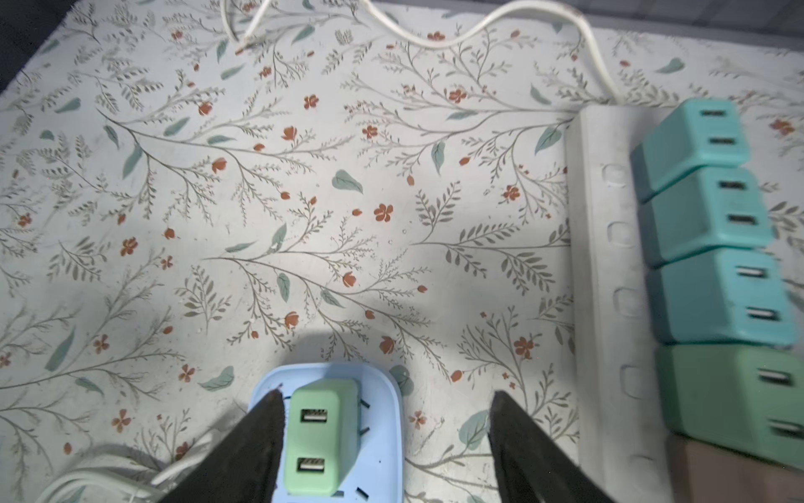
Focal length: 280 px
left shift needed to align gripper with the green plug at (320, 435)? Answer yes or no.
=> Yes.
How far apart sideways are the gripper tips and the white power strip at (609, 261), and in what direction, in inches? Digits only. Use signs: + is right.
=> 5.7
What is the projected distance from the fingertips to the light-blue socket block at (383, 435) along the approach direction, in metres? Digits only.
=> 0.039
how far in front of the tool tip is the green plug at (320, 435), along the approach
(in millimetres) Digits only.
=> 16
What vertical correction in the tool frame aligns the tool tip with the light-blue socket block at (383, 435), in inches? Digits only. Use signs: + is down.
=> 3.2
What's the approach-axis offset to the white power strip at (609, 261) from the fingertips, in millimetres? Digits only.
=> 94
